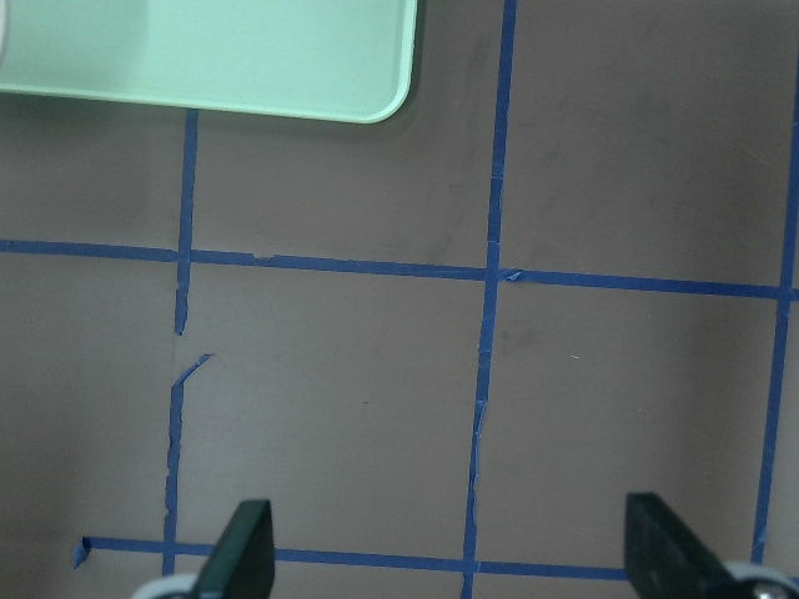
the rectangular mint-green tray seen at (x=312, y=59) left/right of gripper ... Left.
remaining stroke from the gripper tips to the rectangular mint-green tray seen at (x=312, y=59) ... 31.1 cm.
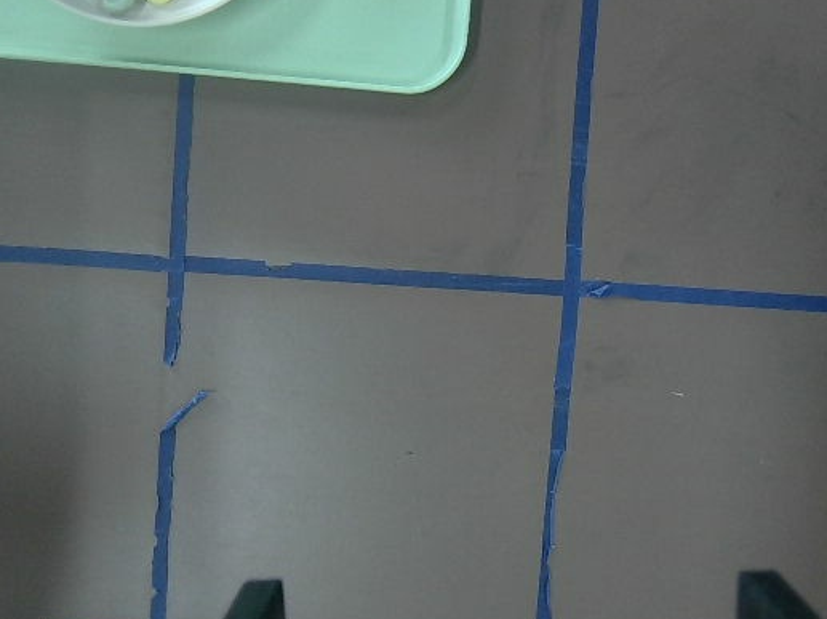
the rectangular mint-green tray seen at (x=346, y=11) left/right of gripper ... Left.
remaining stroke from the gripper tips to the rectangular mint-green tray seen at (x=346, y=11) ... 31.1 cm.
